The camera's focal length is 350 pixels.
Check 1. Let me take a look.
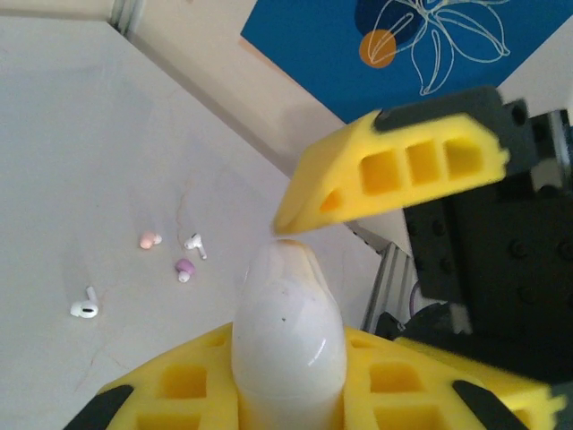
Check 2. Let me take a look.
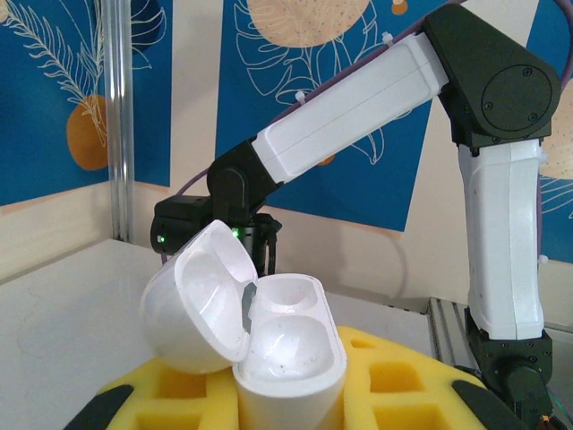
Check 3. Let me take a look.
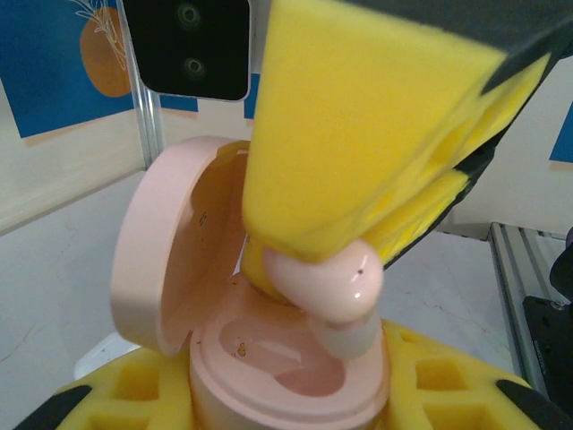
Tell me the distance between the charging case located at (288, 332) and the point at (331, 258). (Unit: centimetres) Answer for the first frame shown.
~52.7 centimetres.

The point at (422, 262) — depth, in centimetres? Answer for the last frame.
~51.4 centimetres.

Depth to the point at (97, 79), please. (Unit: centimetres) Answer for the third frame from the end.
~54.7 centimetres.

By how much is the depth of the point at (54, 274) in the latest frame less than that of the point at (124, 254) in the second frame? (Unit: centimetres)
28.6 centimetres.

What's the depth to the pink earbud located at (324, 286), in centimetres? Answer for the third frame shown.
~5.1 centimetres.

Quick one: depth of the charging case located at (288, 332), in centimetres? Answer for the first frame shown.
~6.0 centimetres.

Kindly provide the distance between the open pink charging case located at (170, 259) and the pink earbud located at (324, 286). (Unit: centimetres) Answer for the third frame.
~2.3 centimetres.

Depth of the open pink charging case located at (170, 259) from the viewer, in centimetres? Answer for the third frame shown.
~5.3 centimetres.

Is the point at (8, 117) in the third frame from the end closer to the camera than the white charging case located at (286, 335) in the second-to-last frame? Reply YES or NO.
NO.

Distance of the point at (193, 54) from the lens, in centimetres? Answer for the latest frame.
~12.3 centimetres.

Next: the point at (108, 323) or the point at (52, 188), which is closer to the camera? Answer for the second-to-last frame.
The point at (108, 323).

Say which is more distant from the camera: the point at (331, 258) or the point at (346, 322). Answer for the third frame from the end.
The point at (331, 258).

